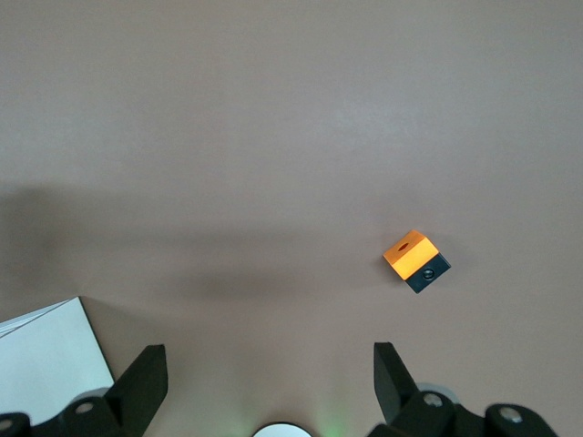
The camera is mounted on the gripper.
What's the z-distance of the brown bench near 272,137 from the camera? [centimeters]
about 62.0 centimeters
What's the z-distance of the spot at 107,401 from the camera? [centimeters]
about 11.2 centimeters
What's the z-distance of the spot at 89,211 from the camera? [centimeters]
about 65.9 centimeters
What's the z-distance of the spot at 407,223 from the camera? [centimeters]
about 62.9 centimeters
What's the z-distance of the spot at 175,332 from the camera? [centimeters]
about 68.6 centimeters
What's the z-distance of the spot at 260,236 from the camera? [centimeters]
about 64.8 centimeters
